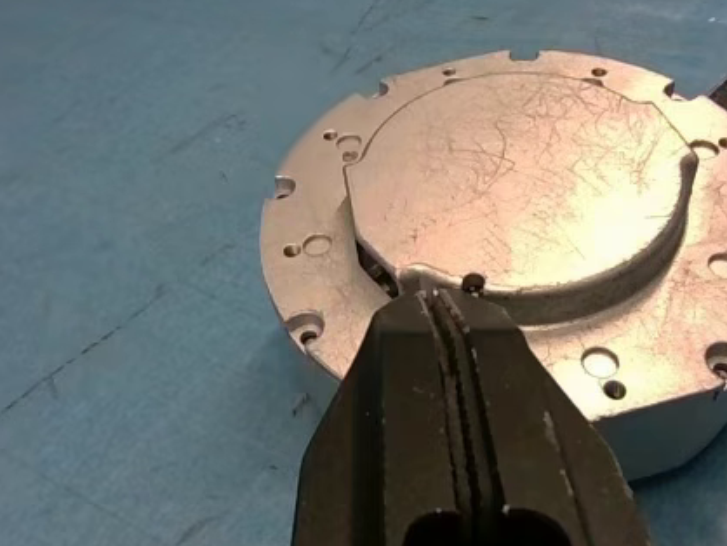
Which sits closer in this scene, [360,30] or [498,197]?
[498,197]

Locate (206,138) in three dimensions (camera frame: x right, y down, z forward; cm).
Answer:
(-5.0, -4.3, 21.9)

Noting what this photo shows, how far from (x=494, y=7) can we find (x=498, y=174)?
16.7 centimetres

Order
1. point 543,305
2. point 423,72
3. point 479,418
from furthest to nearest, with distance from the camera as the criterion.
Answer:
point 423,72 → point 543,305 → point 479,418

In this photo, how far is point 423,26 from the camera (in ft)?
0.85

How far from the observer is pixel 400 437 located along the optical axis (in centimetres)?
6.5

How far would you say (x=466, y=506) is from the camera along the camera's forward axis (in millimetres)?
62

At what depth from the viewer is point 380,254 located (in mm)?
114

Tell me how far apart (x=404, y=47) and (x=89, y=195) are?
0.12 meters

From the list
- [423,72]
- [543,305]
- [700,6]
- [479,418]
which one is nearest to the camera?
[479,418]

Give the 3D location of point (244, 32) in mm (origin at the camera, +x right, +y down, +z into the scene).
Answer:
(-48, -97, 274)

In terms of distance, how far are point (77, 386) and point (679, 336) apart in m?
0.12

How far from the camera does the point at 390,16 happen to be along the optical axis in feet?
0.88

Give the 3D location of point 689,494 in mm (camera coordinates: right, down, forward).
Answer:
(56, 39, 118)

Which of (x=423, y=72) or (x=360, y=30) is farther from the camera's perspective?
(x=360, y=30)

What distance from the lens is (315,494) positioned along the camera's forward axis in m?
0.06

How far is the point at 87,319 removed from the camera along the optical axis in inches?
6.52

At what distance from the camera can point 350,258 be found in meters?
0.12

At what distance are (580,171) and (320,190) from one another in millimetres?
48

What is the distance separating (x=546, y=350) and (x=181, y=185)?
131 millimetres

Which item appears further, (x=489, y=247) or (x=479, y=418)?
(x=489, y=247)

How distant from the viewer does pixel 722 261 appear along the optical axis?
0.11 m

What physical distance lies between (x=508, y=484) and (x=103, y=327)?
126mm
